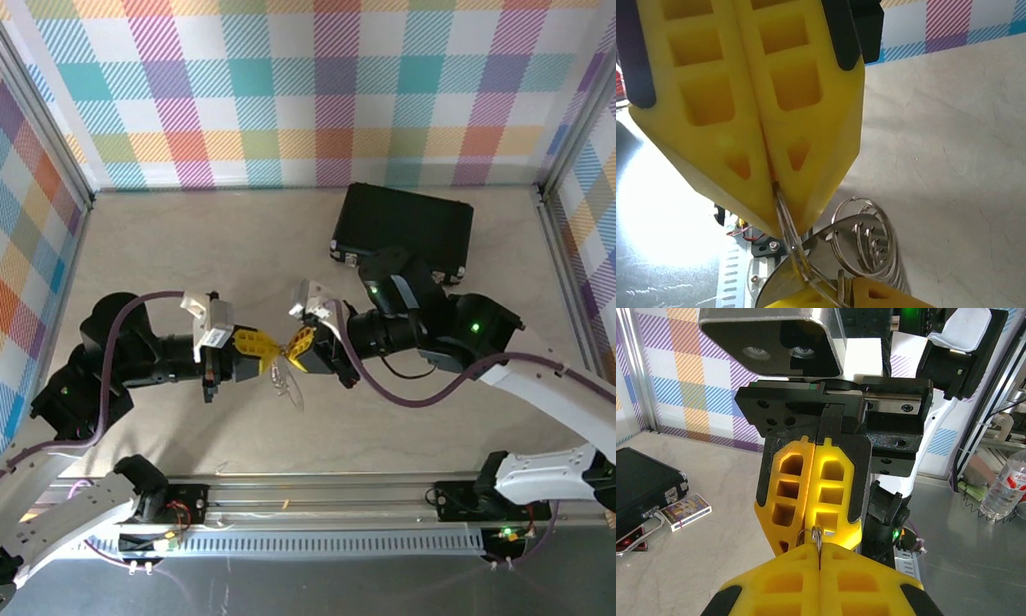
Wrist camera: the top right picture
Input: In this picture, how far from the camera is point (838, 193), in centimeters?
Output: It's roughly 50.2 centimeters from the lens.
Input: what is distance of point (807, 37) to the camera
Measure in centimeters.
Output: Point (807, 37) sits about 7.8 centimeters away.
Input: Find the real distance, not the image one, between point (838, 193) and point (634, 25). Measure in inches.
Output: Roughly 17.4 inches in a straight line.
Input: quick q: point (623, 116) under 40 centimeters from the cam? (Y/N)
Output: N
